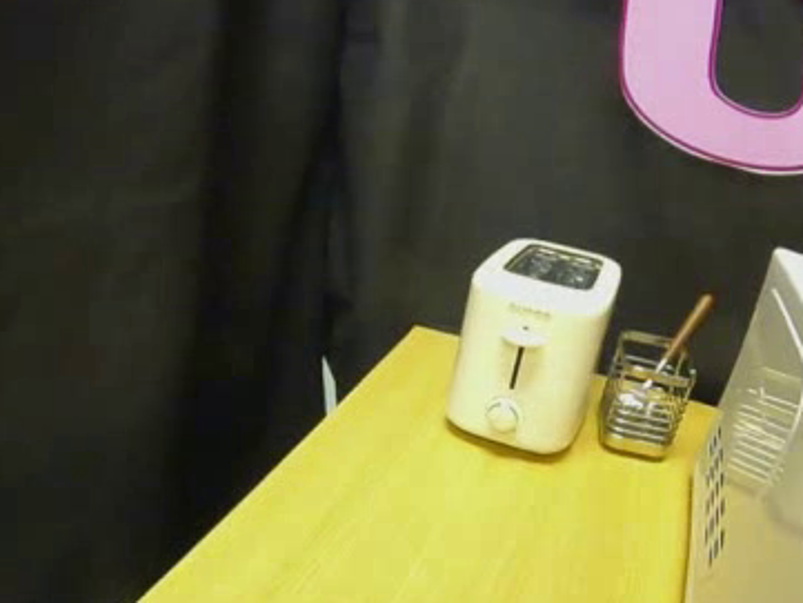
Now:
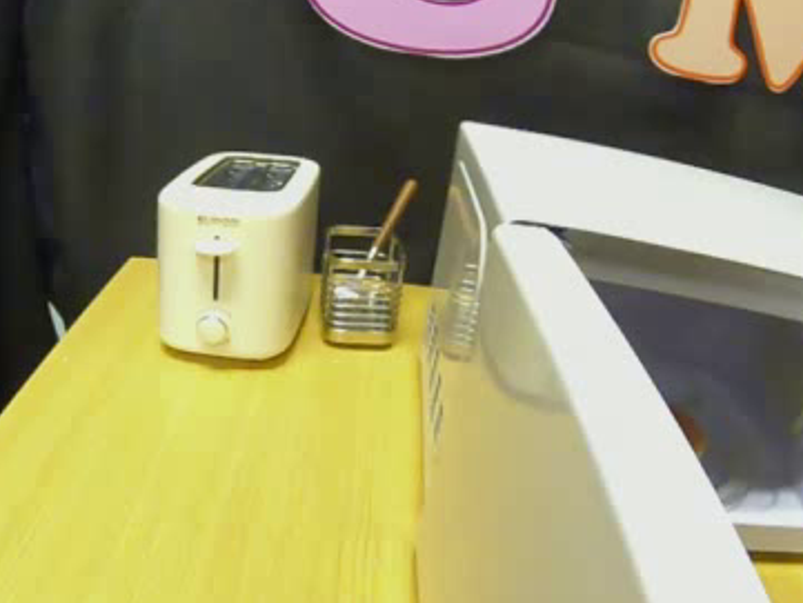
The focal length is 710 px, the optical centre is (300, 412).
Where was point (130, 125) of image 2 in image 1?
[433, 196]
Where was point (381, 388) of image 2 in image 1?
[650, 499]
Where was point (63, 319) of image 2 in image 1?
[337, 376]
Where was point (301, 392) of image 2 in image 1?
[574, 491]
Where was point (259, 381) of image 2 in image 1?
[536, 474]
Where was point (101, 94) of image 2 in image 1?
[415, 160]
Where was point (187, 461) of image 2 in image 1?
[463, 541]
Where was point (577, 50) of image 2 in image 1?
out of view
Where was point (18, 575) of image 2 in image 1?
out of view
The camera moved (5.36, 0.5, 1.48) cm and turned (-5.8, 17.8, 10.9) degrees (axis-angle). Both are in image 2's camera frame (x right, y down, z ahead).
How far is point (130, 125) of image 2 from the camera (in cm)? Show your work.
Match in image 1: (433, 196)
Lens distortion: too large to triangulate
Estimated depth: about 74.4 cm
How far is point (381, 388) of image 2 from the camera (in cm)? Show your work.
Match in image 1: (650, 499)
Lens distortion: too large to triangulate
Estimated depth: about 61.5 cm
